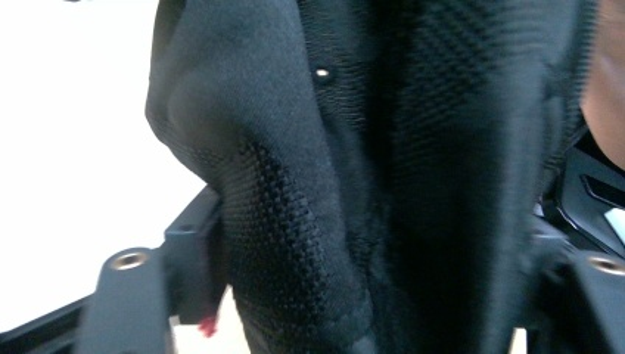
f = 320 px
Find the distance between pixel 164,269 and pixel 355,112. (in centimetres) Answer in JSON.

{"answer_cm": 5.8}

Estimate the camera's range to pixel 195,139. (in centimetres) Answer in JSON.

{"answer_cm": 7.3}

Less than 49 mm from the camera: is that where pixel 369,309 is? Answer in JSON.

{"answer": false}

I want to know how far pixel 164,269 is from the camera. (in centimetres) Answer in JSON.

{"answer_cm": 7.6}

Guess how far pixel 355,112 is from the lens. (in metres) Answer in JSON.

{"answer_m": 0.074}

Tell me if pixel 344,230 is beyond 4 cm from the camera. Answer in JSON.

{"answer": true}

